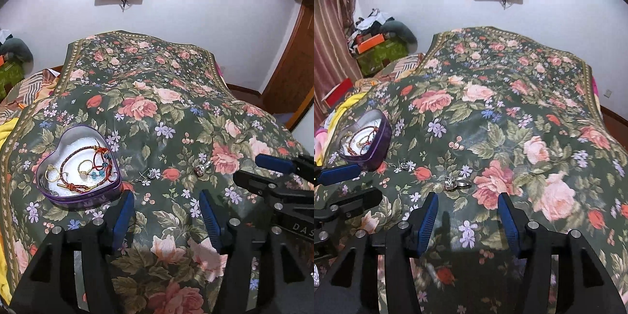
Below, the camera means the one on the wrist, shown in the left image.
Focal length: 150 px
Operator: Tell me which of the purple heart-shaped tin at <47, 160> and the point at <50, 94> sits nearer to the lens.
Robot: The purple heart-shaped tin at <47, 160> sits closer.
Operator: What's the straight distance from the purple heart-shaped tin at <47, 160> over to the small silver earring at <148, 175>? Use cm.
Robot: Around 12.3cm, point to point.
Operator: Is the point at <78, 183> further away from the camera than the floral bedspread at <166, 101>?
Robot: No
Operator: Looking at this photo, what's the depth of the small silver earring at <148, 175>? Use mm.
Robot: Roughly 178mm from the viewpoint.
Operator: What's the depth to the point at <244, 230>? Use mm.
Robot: That's 64mm.
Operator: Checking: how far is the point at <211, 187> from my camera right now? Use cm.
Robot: The depth is 18.2cm.
